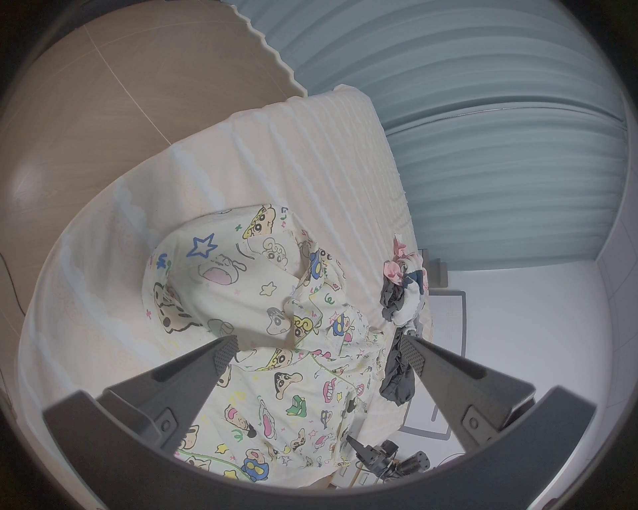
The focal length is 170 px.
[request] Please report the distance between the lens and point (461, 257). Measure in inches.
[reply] around 62.1 in
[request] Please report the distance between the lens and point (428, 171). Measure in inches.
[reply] around 42.5 in
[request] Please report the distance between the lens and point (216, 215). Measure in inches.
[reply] around 6.6 in
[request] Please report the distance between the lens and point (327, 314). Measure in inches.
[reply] around 10.4 in
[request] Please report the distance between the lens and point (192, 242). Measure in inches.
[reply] around 5.7 in
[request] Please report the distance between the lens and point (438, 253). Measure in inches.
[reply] around 66.6 in
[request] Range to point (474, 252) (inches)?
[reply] around 56.6 in
